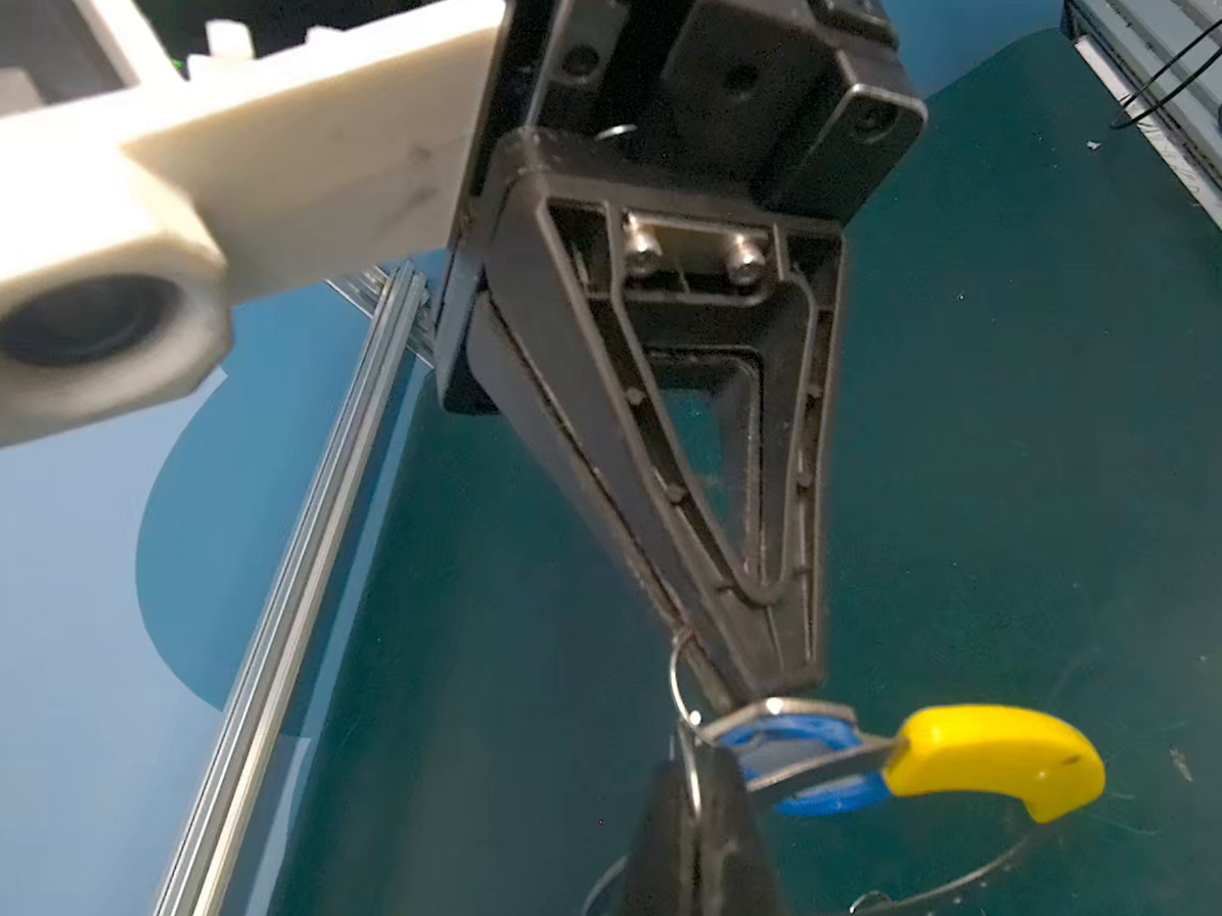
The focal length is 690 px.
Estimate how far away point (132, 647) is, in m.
0.481
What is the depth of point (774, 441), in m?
0.119
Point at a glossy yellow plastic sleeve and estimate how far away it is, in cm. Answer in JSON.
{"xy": [1005, 750], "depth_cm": 11.4}
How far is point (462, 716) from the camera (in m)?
0.492
